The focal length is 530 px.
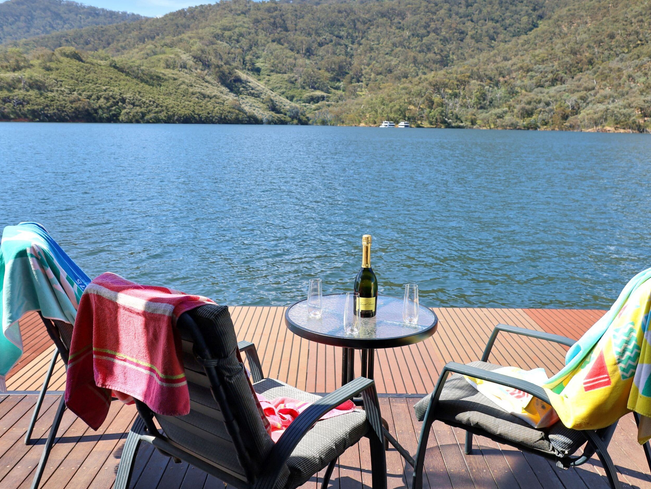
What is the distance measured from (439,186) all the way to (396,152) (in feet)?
48.8

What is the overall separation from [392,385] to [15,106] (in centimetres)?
7242

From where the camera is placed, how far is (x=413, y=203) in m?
14.8

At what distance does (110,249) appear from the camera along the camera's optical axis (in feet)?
31.4

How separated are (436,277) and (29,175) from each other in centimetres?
1631

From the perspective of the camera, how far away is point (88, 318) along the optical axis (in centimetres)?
140

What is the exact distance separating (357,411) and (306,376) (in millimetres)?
1460

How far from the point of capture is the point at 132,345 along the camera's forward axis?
128cm

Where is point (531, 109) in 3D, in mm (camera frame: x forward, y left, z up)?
(69072, -26901, 17616)

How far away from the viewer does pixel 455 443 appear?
2.40 meters

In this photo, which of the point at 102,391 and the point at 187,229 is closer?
the point at 102,391

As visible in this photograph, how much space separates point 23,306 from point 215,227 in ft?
32.3

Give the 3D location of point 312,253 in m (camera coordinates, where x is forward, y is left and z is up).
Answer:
(9.70, 0.23, -0.15)

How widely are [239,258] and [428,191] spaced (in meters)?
9.20

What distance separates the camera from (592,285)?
810 centimetres

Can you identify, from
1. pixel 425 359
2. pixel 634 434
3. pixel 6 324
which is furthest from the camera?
pixel 425 359

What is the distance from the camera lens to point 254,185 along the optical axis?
17.9 meters

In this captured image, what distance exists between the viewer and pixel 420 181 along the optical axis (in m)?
19.3

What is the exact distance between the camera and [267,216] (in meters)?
12.8

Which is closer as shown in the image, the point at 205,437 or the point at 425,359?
the point at 205,437

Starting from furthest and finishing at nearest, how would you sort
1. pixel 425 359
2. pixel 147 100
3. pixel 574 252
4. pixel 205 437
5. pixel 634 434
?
pixel 147 100
pixel 574 252
pixel 425 359
pixel 634 434
pixel 205 437

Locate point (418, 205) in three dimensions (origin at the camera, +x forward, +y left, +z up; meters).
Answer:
(14.63, -2.57, 1.08)
